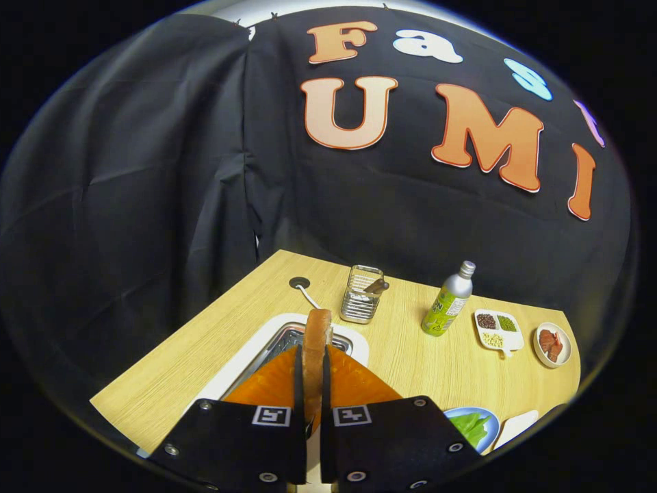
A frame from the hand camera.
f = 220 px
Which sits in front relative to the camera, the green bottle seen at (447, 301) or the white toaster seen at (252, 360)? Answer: the white toaster
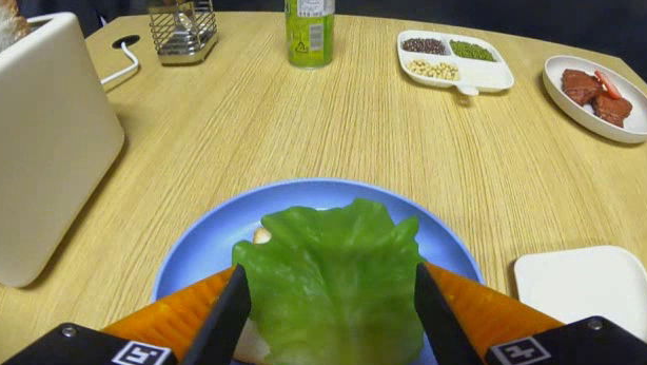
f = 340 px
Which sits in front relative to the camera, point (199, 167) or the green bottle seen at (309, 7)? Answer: point (199, 167)
